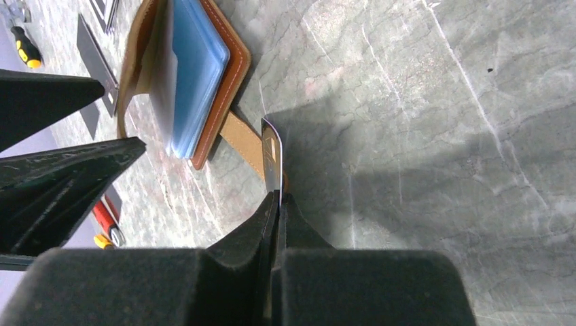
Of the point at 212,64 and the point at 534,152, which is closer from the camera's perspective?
the point at 534,152

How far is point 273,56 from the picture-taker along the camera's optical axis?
5.72 inches

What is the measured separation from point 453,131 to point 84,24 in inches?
14.56

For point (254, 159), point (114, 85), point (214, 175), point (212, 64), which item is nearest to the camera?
point (212, 64)

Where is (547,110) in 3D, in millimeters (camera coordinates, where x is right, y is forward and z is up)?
(72, 82, 14)

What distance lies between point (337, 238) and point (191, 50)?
0.131 metres

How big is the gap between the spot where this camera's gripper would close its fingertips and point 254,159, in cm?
3.8

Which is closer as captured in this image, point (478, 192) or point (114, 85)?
point (478, 192)

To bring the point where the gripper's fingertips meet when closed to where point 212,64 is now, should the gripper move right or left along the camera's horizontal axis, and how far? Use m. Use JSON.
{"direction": "left", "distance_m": 0.036}

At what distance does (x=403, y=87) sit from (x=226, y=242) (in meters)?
0.081

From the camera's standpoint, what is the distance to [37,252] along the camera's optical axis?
0.509 ft

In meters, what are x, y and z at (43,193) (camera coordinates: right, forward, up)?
(-0.126, 0.147, -0.016)

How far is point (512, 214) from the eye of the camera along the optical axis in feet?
0.315

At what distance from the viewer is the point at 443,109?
100 mm

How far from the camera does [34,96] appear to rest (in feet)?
0.572

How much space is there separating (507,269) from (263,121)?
120 mm

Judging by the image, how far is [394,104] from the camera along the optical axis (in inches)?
4.40

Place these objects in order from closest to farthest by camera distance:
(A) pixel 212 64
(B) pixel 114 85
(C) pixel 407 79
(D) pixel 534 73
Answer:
(D) pixel 534 73 < (C) pixel 407 79 < (A) pixel 212 64 < (B) pixel 114 85

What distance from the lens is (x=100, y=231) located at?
628 millimetres

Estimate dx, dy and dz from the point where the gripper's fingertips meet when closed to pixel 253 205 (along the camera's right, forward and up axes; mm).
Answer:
(-21, 49, -11)

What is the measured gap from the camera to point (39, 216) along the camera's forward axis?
0.149 metres

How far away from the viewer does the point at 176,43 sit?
174mm

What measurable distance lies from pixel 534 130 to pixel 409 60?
44 mm

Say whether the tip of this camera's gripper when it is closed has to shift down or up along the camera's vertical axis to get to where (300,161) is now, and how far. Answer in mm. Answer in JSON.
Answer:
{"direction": "up", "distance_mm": 18}

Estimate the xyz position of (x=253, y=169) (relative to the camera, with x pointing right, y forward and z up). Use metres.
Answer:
(-0.025, 0.185, -0.005)

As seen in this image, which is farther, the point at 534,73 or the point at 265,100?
the point at 265,100

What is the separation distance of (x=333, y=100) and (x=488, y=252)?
8.3 centimetres
